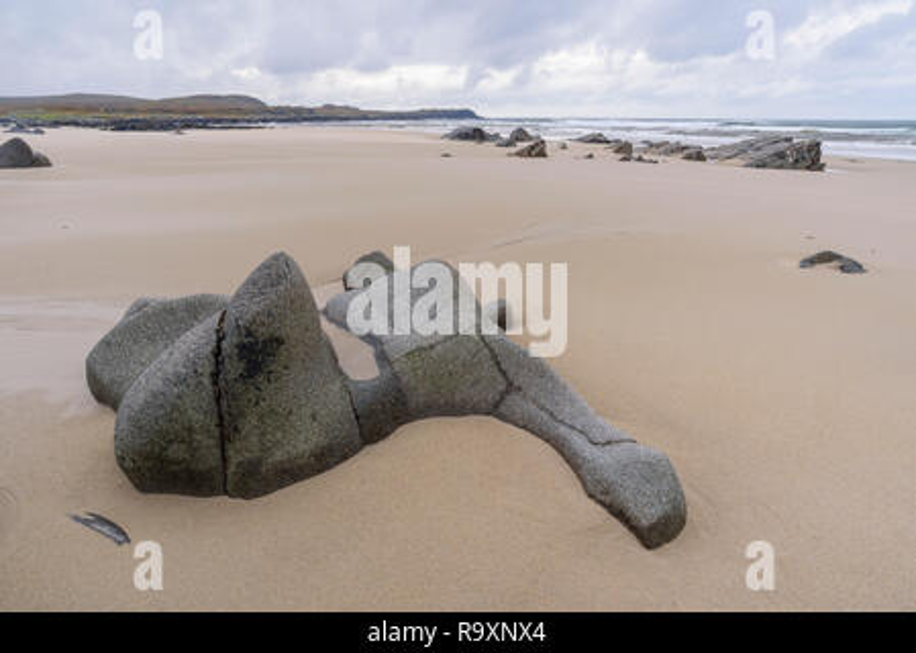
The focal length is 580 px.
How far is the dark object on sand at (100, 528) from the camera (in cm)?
227.5
